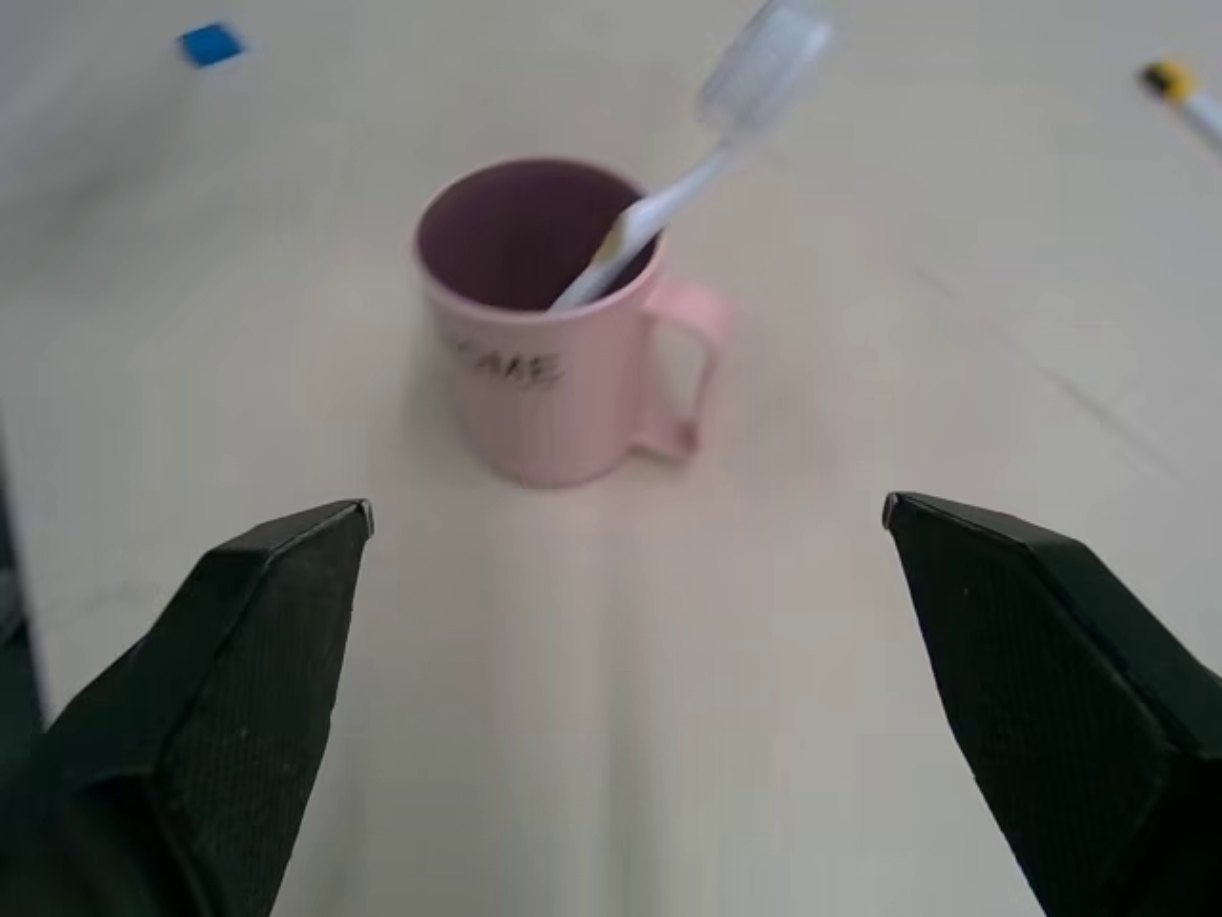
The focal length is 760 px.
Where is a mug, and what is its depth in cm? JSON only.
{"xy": [558, 392], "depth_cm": 23.8}
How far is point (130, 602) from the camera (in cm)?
27.4
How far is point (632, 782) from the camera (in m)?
0.236
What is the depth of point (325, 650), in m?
0.086
